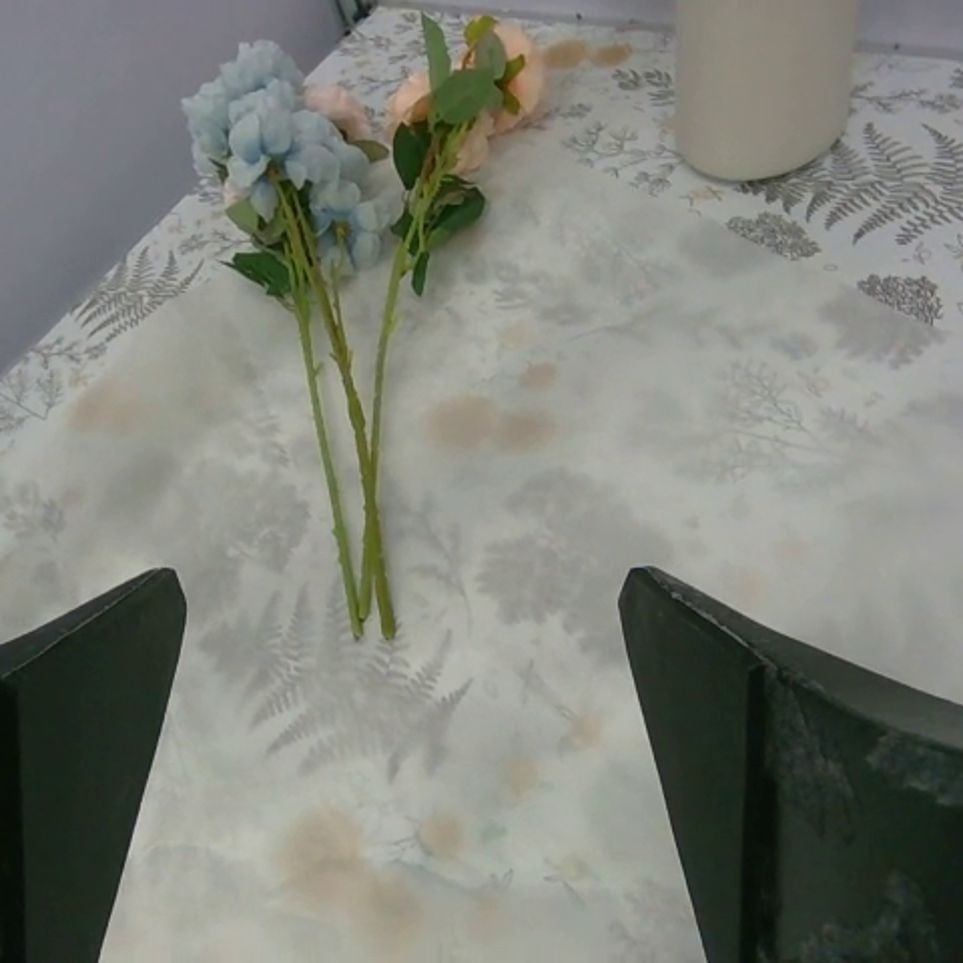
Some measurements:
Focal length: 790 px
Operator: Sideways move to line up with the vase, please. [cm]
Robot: Right by 19.6 cm.
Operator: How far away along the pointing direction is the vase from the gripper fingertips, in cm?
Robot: Approx. 36.1 cm.
